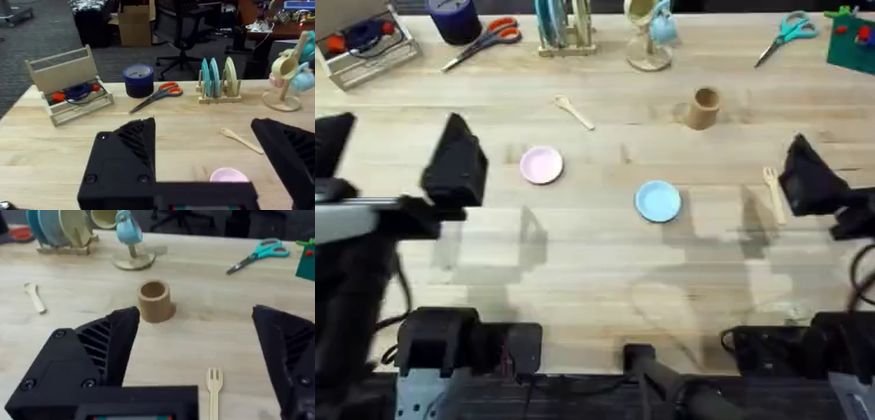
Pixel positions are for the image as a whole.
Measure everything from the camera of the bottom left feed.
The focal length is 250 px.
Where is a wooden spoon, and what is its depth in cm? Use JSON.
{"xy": [34, 296], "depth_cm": 50.7}
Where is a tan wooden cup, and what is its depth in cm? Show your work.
Pixel: (154, 301)
Edge pixels: (149, 281), (161, 321)
Apparent span = √((161 − 149)² + (321 − 281)²) = 42 px
Actual span ≈ 7.8 cm
Distance = focal length × actual span ÷ apparent span = 250 × 7.8 ÷ 42 = 46.4 cm
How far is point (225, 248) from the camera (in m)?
0.66
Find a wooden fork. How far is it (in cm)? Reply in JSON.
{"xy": [213, 383], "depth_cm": 37.6}
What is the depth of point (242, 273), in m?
0.58
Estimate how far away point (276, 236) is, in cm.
235.8
